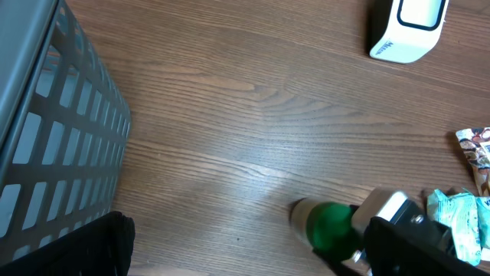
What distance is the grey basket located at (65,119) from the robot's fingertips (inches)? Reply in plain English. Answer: About 5.3 in straight-line.
